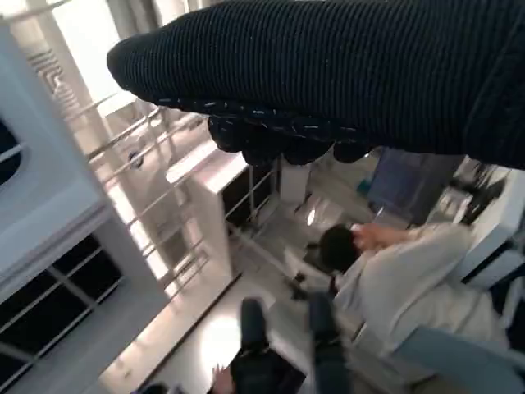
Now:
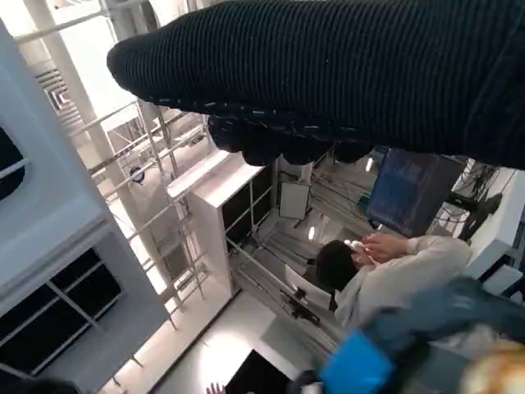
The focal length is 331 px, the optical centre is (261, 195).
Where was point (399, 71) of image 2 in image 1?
on the gripper
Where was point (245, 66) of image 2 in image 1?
on the gripper
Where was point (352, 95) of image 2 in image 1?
on the gripper
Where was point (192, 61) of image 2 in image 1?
on the gripper
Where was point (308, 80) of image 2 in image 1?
on the gripper
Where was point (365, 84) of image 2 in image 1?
on the gripper
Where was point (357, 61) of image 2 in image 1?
on the gripper
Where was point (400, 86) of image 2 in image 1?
on the gripper
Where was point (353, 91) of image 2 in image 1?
on the gripper
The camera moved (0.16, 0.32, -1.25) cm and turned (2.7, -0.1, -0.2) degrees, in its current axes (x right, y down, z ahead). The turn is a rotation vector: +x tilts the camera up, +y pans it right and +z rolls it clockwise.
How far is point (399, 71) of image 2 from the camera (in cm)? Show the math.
Same point in image 1: it moves with the camera, so can't triangulate
Depth by eye ≈ 5.9 cm
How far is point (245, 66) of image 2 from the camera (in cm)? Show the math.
Same point in image 1: it moves with the camera, so can't triangulate
Depth by eye ≈ 7.1 cm
